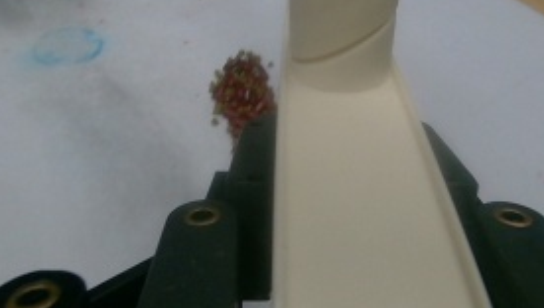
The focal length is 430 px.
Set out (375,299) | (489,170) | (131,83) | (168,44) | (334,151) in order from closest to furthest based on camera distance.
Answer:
(375,299), (334,151), (489,170), (131,83), (168,44)

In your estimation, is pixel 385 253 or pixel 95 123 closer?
pixel 385 253

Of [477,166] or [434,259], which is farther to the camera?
[477,166]

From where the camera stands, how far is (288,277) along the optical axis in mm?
69

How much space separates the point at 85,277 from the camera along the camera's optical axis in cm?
22.0

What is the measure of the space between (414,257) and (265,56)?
0.28 m

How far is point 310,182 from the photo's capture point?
8.1 centimetres

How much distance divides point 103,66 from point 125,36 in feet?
0.12

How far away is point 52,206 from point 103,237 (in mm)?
37

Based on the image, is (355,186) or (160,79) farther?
(160,79)

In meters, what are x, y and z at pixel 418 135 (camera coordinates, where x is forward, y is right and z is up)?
(0.087, 0.031, 0.004)

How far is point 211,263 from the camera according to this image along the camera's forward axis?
0.06m

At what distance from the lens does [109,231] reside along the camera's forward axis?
0.771 ft

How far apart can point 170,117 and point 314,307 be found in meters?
0.24

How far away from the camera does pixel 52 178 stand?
0.833 ft

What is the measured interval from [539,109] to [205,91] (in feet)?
0.82

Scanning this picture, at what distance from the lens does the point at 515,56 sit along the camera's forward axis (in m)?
0.35

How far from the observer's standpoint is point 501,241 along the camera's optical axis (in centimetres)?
6.5

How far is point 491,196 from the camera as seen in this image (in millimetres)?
262

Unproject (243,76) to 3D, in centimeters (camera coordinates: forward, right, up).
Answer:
(31.3, -2.0, 5.7)

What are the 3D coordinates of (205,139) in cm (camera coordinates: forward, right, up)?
(27.7, -4.2, 1.0)

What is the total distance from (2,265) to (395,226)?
21.8 cm

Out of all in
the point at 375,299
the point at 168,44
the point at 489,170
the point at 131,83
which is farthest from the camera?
the point at 168,44
